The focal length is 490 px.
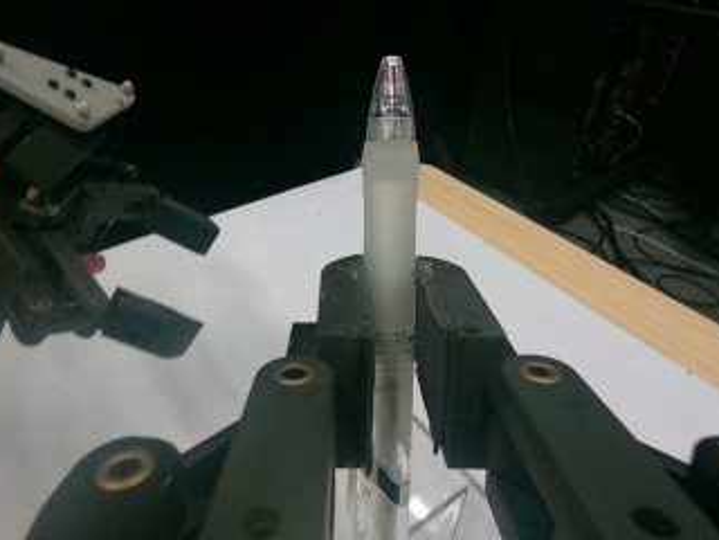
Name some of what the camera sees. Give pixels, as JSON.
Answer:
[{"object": "frosted pen", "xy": [389, 226]}]

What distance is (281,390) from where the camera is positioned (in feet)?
0.22

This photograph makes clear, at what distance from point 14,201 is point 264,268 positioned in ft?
0.82

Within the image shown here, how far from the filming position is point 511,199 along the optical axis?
1.61 m

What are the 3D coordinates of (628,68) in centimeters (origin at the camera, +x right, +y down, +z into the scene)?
(83.6, -62.7, 153.3)

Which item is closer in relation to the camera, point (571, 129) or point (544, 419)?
point (544, 419)

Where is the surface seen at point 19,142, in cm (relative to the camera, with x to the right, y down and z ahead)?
(-14.6, -5.5, 20.5)

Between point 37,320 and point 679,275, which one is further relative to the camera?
point 679,275

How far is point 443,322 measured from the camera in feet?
0.26

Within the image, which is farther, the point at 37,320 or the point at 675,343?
the point at 675,343

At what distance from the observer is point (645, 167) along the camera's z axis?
70.85 inches

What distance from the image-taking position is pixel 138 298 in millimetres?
223

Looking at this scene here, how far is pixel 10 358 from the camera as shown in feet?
1.18

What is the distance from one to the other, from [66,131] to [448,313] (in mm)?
204

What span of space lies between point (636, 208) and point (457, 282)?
185.4 centimetres

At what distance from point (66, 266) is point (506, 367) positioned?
0.20 meters

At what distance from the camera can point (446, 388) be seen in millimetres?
78

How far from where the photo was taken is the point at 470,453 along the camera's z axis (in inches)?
3.13
